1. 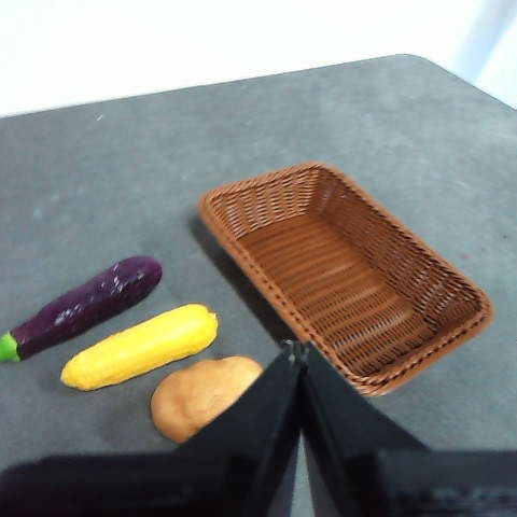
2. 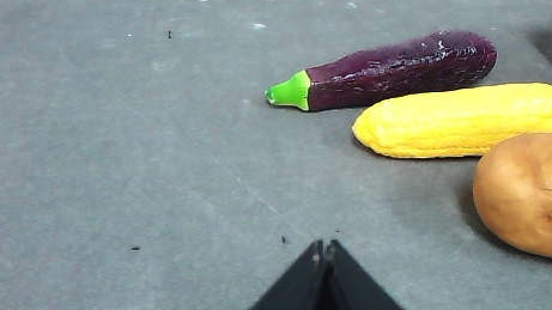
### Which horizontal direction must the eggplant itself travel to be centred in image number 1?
right

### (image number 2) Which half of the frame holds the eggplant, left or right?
right

